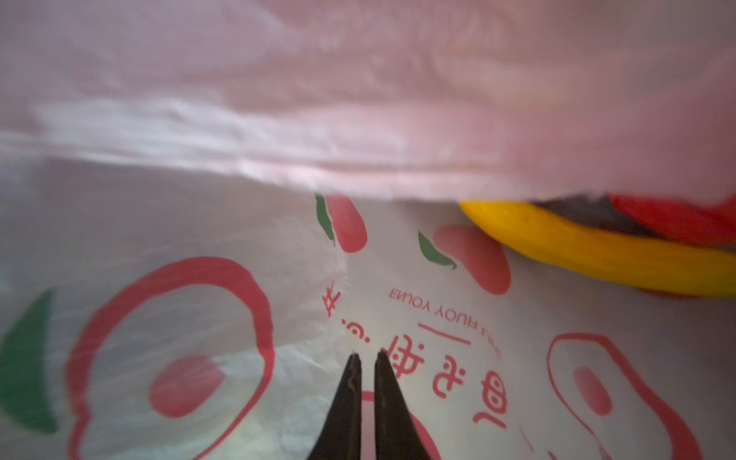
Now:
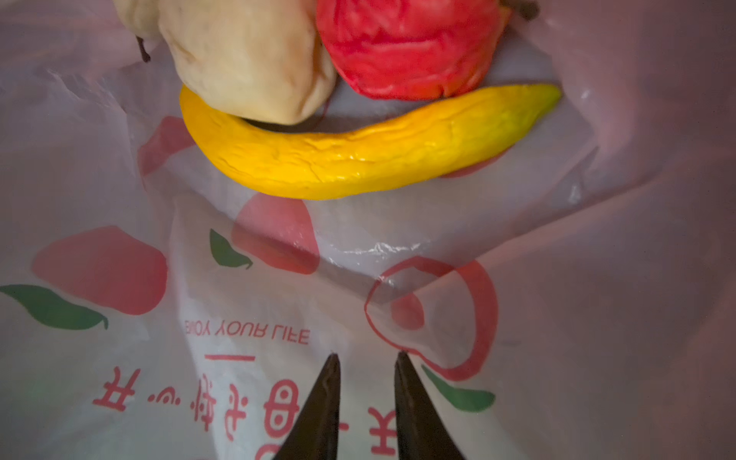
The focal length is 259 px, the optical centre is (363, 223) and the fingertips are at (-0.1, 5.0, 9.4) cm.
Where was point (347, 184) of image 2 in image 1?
[572, 263]
